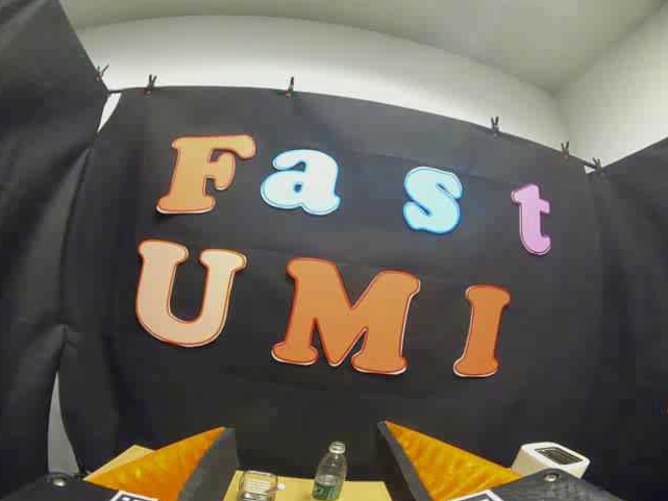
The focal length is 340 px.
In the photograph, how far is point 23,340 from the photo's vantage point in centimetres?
57.1

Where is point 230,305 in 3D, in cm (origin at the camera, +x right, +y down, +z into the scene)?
(-27.1, 16.6, 83.9)

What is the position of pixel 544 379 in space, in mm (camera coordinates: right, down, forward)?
(709, 466, 861)

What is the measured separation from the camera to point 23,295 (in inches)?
23.49

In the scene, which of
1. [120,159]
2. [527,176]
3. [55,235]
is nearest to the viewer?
[55,235]

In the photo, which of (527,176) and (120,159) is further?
(527,176)

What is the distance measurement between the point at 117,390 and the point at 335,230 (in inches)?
33.47

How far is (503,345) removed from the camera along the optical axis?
2.894 ft

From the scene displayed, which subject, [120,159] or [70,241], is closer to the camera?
[70,241]

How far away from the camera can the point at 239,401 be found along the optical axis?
0.788 m

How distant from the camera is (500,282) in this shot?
92.6 cm

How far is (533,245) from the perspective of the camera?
37.99 inches

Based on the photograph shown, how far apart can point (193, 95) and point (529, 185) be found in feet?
4.078

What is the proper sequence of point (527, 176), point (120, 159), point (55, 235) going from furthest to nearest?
point (527, 176) > point (120, 159) > point (55, 235)

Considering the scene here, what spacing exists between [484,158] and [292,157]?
0.643 metres

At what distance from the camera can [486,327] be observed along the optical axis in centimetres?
88.7

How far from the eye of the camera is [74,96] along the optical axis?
75.5cm

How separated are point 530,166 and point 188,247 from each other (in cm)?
120.0

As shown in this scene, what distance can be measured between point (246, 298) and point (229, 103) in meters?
0.745

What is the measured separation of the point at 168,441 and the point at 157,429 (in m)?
0.051

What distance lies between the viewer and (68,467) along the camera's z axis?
585 millimetres

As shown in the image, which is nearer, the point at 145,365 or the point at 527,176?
the point at 145,365

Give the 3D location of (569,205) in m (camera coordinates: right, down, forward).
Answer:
(0.894, -0.199, 1.019)
